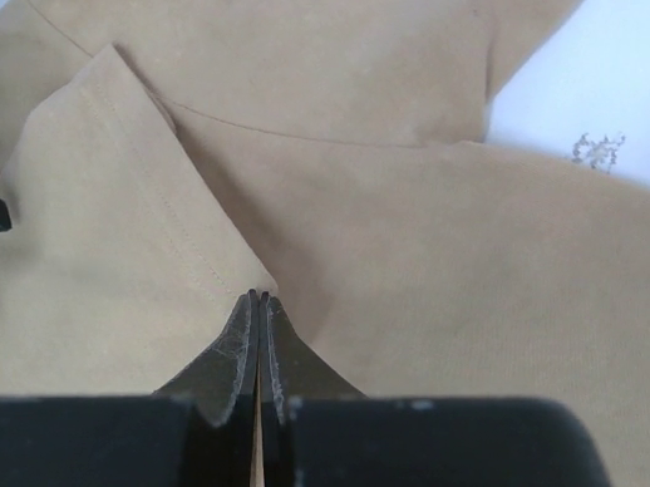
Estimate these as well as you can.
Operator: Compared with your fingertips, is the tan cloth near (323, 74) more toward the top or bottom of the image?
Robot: top
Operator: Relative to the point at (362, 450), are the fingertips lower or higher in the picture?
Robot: higher
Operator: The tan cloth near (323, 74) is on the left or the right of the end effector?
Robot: right
